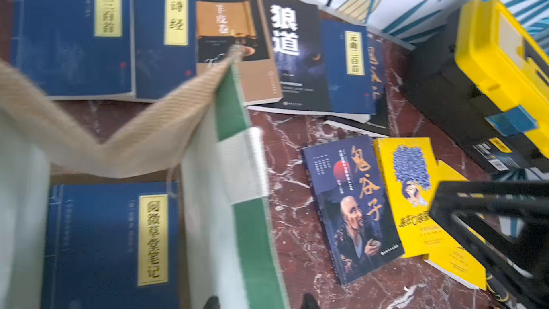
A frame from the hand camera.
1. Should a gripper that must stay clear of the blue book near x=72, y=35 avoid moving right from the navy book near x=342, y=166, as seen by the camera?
no
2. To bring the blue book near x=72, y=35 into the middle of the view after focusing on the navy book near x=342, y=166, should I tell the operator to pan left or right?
left
